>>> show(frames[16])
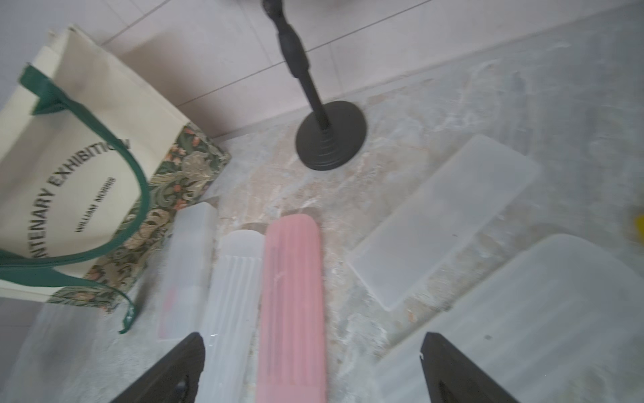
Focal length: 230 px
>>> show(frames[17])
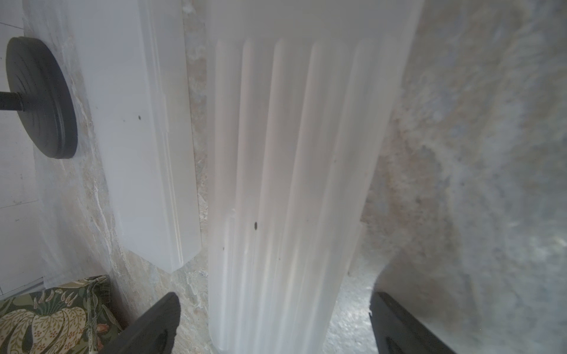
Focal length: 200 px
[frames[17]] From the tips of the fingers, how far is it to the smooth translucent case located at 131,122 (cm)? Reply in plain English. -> About 13.7 centimetres from the smooth translucent case located at 131,122.
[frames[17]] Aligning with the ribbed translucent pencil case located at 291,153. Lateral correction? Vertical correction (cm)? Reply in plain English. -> It needs 0.7 centimetres to the right and 5.7 centimetres up.
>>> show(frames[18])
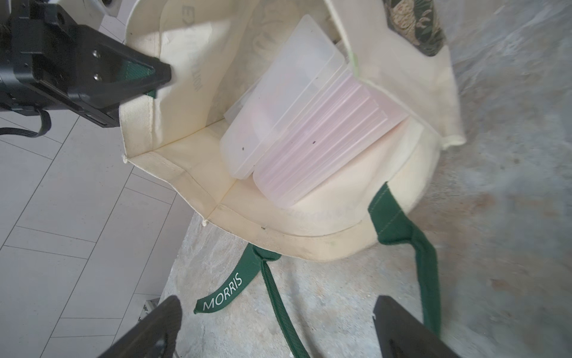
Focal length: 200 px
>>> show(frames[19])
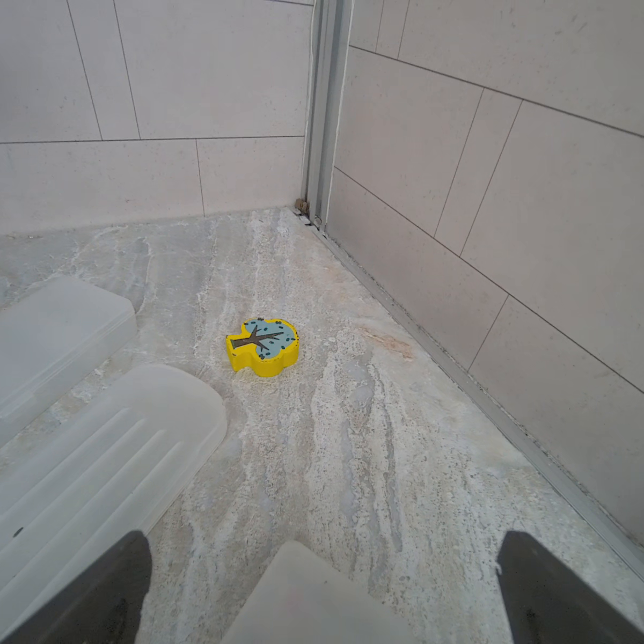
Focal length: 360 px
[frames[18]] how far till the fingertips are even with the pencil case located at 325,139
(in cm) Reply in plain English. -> Something like 16.9 centimetres.
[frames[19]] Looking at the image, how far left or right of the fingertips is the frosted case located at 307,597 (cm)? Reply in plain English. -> Best guess: 1.0 centimetres to the left.
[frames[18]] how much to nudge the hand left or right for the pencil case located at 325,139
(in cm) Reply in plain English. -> Close to 5.2 centimetres to the right.
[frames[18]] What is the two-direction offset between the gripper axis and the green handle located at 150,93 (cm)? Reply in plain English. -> Move 14.0 centimetres to the left and 7.6 centimetres up.
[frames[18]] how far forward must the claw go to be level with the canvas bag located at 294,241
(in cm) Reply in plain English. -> The canvas bag located at 294,241: 13.9 centimetres.
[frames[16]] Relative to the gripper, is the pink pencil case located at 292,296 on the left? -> Yes.
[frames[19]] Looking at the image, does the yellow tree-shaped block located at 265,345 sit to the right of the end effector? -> No.
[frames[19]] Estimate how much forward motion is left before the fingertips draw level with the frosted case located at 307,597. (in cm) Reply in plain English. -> 4.1 centimetres forward.
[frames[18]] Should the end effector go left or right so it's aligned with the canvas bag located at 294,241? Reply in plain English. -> Pretty sure it's right.
